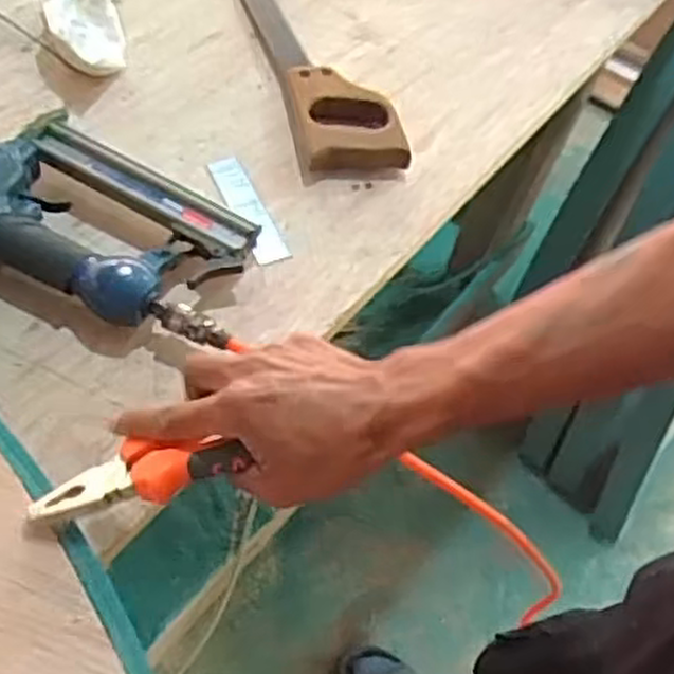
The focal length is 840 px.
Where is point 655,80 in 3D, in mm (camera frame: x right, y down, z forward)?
(379, -305, 1082)

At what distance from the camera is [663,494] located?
4.945 ft

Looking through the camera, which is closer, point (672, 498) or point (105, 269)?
point (105, 269)

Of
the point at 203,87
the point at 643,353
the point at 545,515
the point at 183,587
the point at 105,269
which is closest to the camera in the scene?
the point at 643,353

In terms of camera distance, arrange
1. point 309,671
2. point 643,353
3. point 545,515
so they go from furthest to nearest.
point 545,515 > point 309,671 > point 643,353

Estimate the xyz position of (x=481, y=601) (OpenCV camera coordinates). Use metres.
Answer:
(0.231, 0.425, 1.364)

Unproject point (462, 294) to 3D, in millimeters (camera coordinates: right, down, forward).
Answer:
(225, -75, 1570)

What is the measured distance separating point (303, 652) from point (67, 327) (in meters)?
0.845

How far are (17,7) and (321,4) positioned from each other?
0.293 metres

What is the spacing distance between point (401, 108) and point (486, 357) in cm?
41.4

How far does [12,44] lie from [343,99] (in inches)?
12.29

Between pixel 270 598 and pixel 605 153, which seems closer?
pixel 605 153

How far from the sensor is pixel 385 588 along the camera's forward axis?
1.336 meters

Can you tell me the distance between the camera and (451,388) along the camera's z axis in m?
0.427

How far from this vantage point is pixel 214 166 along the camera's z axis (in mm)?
703

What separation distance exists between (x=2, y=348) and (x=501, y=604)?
1.024 meters

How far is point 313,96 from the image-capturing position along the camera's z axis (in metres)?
0.748

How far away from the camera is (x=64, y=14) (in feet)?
2.399

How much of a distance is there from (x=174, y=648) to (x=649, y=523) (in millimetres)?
848

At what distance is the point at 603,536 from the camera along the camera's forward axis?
4.832ft

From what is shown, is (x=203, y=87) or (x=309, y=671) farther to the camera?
(x=309, y=671)

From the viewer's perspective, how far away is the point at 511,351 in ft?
1.376

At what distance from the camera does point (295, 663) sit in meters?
1.259
